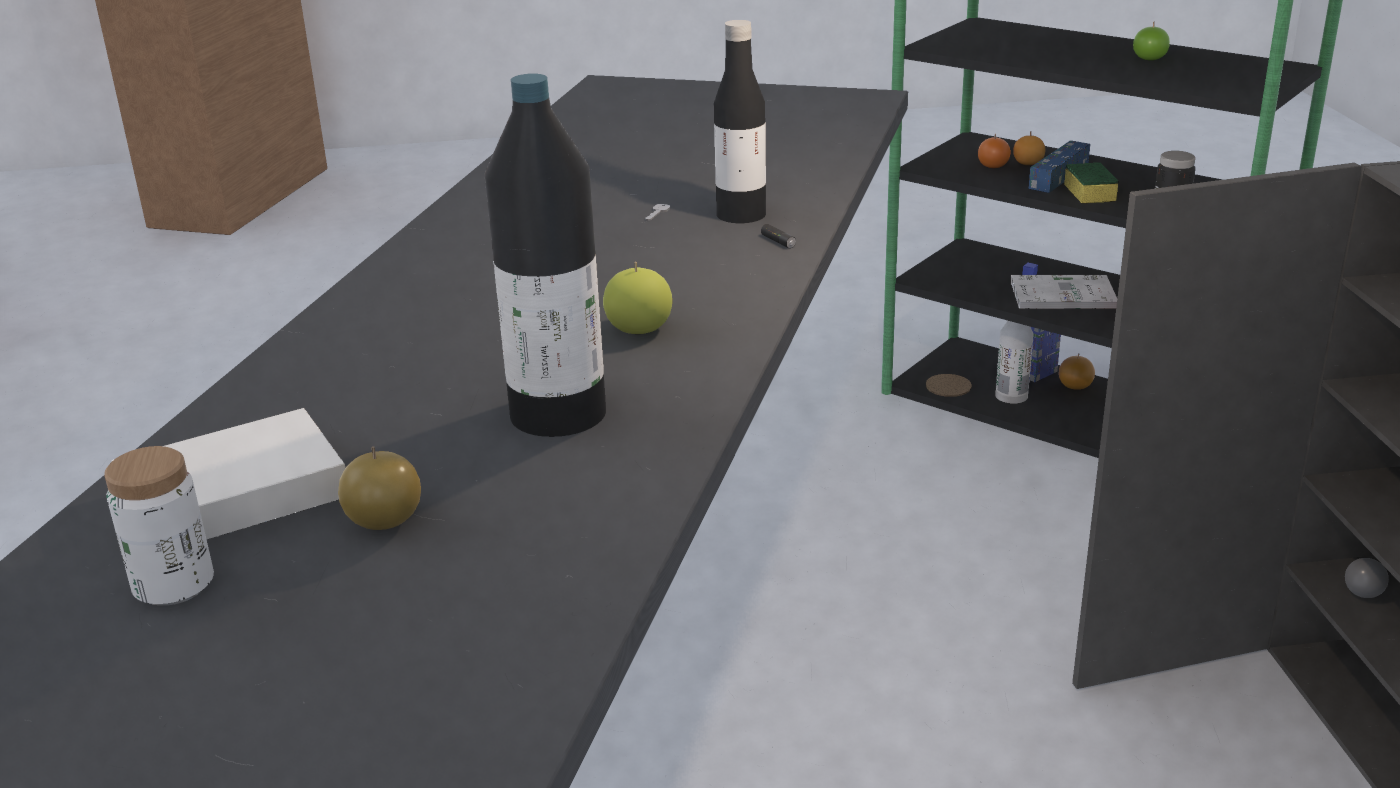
Range to the jar at (158, 525)?
A: 0.66 meters B: 1.04 meters
B
Along the viewing direction, how far away is the bottle at (545, 269)?
A: 0.57 meters B: 0.83 meters C: 1.75 meters D: 1.21 meters
D
In terms of distance to the camera, which is greater: the box at (261, 471) or point (1178, 146)?
A: the box at (261, 471) B: point (1178, 146)
B
how far between the box at (261, 471) and the jar at (158, 525)
A: 0.15 meters B: 0.22 meters C: 0.10 meters D: 0.07 meters
A
The battery at (778, 236) — depth?
A: 1.13 meters B: 0.77 meters C: 1.65 meters
C
